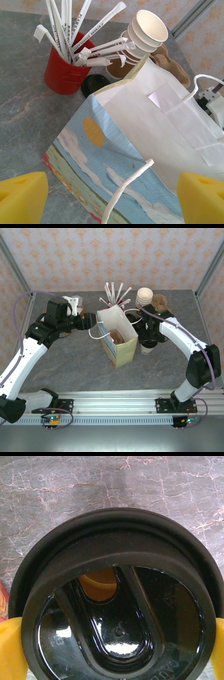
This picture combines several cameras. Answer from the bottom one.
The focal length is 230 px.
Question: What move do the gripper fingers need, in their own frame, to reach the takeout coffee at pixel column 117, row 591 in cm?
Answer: left 0.1 cm; up 1.7 cm; forward 0.2 cm

